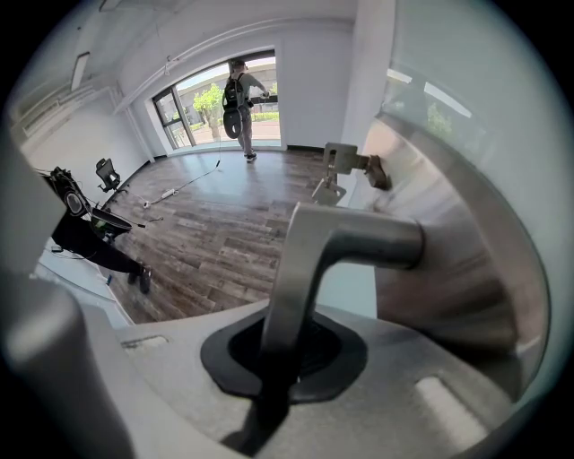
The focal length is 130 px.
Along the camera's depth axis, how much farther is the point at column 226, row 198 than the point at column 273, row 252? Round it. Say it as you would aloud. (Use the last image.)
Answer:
Forty-two centimetres.
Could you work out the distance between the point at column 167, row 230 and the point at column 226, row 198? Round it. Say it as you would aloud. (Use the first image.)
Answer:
Eighty-four centimetres.
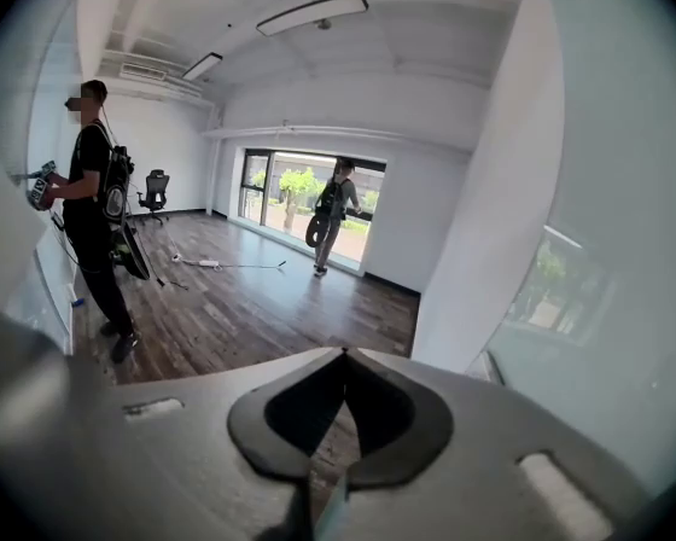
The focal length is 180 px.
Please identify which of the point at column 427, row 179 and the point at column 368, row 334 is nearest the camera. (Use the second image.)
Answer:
The point at column 368, row 334.
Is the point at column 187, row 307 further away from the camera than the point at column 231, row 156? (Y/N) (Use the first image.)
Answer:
N.
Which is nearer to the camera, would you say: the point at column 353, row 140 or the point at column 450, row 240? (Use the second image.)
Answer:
The point at column 450, row 240.
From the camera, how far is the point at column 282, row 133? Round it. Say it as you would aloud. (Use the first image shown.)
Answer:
Two hundred six centimetres.
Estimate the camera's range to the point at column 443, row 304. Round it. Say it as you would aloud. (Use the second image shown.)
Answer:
One hundred ten centimetres.
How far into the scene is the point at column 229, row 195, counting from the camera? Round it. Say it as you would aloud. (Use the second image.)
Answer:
Three hundred sixty-seven centimetres.
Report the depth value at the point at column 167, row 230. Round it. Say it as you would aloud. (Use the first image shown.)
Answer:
One hundred thirty-one centimetres.
